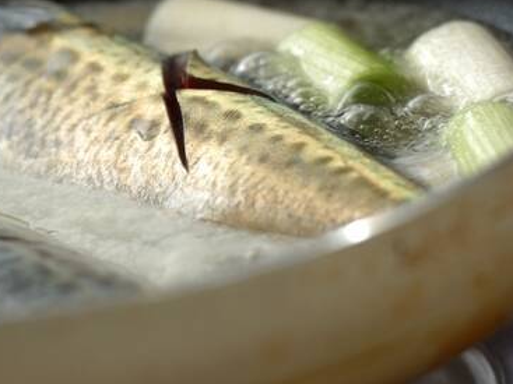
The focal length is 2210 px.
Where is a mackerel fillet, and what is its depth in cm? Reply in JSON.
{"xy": [133, 120], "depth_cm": 57.1}
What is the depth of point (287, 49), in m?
0.61
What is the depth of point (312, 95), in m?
0.59
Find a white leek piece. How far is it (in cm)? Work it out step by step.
Location: (214, 23)
Edge pixels: (147, 23), (308, 23)
Apparent size = 308 - 147 = 161 px
Actual size: about 4.7 cm
Depth = focal length * actual size / apparent size = 2210 * 4.7 / 161 = 64.5 cm
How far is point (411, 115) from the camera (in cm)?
57.4
